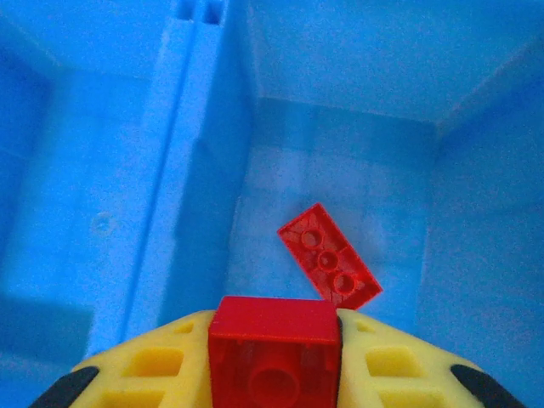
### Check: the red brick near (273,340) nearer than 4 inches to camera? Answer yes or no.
yes

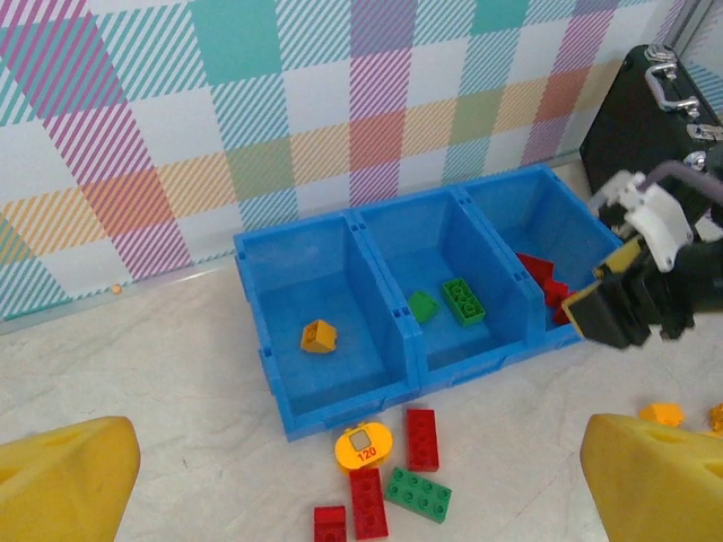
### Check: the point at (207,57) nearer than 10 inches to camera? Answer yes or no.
no

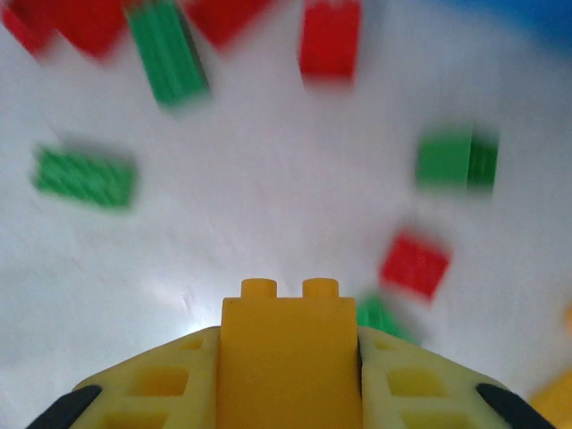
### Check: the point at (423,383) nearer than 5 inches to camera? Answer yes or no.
yes

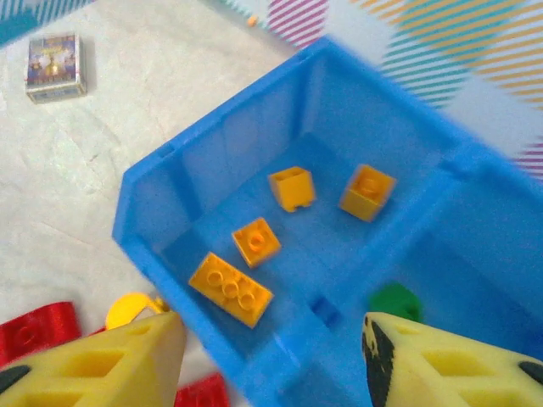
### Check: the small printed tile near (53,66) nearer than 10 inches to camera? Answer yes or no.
no

